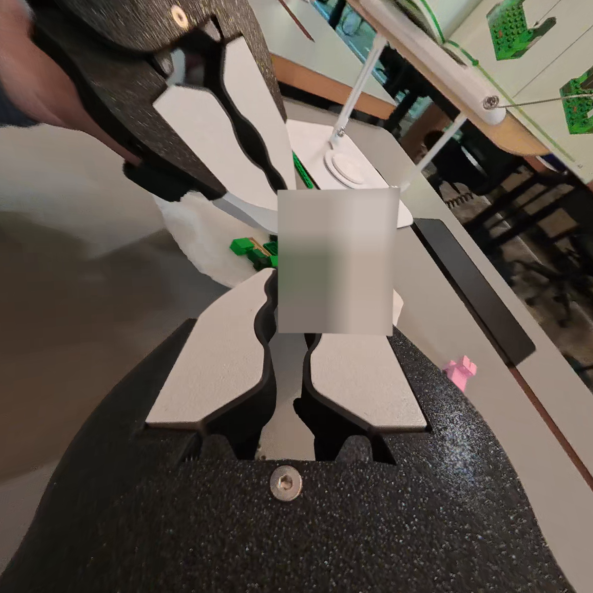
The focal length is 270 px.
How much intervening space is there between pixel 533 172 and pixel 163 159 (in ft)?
6.483

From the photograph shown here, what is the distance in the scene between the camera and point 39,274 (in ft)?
0.539

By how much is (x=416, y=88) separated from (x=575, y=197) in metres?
1.347

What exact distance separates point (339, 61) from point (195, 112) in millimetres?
624

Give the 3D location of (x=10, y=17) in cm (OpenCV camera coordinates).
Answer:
(-10.1, -9.8, 9.2)

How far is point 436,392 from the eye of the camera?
0.235 ft

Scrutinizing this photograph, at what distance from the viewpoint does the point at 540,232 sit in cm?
319.5

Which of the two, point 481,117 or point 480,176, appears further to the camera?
point 480,176

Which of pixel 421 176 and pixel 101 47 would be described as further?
pixel 421 176

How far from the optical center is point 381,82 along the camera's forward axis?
10.071 feet

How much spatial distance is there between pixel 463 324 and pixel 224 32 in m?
0.379

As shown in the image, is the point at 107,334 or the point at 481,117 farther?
the point at 481,117

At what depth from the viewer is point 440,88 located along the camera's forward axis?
0.977ft

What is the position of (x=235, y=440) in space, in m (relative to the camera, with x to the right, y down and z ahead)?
(-0.016, 0.038, 0.072)

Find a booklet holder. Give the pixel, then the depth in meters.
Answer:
[439, 43], 0.281 meters

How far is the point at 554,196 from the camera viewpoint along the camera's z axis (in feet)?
9.177

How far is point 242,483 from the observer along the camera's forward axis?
4.9 cm

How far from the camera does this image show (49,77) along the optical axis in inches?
3.96

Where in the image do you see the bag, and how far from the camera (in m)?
(203, 247), 0.205 m
